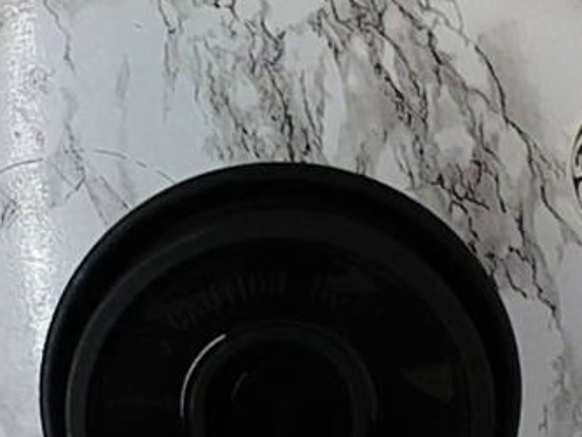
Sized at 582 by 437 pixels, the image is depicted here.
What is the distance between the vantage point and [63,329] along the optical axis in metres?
0.098

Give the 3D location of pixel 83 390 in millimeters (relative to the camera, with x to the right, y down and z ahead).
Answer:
(-34, 29, 93)

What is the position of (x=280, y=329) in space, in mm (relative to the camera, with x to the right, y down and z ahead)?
(-2, 17, 92)

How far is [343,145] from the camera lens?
249 mm

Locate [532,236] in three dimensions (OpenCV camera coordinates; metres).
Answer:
(0.104, 0.009, 0.246)

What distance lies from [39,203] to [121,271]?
17.5cm

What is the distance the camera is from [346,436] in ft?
0.296

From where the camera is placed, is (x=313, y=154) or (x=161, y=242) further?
(x=313, y=154)

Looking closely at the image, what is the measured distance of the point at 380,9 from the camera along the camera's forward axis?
0.252 metres

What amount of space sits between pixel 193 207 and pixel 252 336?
2.4cm

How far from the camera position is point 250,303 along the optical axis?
9.4 centimetres

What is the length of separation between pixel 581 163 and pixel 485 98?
5.2 centimetres

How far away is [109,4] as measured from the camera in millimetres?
254

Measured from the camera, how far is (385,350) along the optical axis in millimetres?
93

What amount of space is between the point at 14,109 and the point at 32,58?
0.025 metres

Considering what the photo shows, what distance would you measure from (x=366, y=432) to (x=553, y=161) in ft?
0.647

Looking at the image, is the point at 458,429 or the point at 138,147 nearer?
the point at 458,429

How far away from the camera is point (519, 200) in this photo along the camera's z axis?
9.73 inches

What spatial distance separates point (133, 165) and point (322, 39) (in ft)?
0.320

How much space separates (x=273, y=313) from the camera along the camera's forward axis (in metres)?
0.094

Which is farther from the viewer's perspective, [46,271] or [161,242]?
[46,271]
